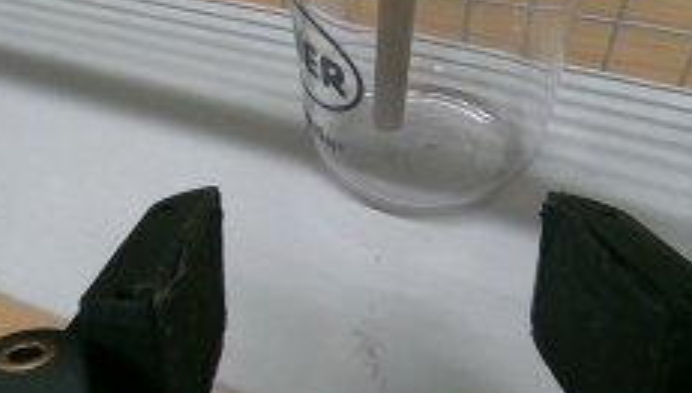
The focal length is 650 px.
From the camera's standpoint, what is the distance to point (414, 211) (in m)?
0.185

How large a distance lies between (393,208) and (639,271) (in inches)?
4.27

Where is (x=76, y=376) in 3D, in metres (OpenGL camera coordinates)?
(-0.027, -0.018, -0.064)

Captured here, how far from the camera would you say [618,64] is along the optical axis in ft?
0.841

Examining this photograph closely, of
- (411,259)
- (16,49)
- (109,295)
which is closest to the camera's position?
(109,295)

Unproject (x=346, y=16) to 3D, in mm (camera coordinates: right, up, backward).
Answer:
(0, 39, -143)

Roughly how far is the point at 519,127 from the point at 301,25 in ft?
0.200

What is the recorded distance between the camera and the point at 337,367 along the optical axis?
16.0 cm

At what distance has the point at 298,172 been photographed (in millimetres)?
205

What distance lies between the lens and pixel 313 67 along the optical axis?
0.533ft

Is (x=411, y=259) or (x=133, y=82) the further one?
(x=133, y=82)

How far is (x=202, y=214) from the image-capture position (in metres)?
0.094

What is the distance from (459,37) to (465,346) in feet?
0.244

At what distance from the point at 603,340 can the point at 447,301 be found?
8.6cm

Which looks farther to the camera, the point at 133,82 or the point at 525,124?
the point at 133,82

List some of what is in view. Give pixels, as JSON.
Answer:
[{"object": "clear jar", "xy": [426, 52]}]

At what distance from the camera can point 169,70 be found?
24.3 cm

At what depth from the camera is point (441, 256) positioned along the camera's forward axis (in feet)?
0.592
